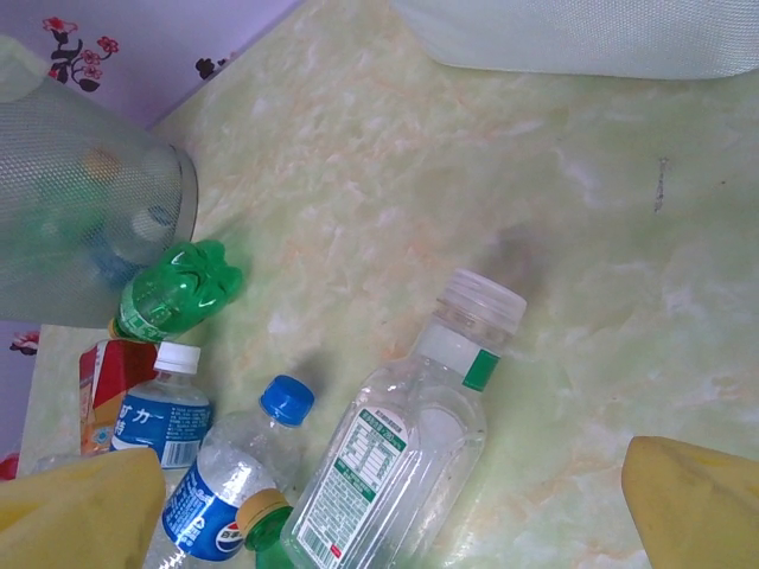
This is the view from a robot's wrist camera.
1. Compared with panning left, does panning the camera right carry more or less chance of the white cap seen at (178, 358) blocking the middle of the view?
less
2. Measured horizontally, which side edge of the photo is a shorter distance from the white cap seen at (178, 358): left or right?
left
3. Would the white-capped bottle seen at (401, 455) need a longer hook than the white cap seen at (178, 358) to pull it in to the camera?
no
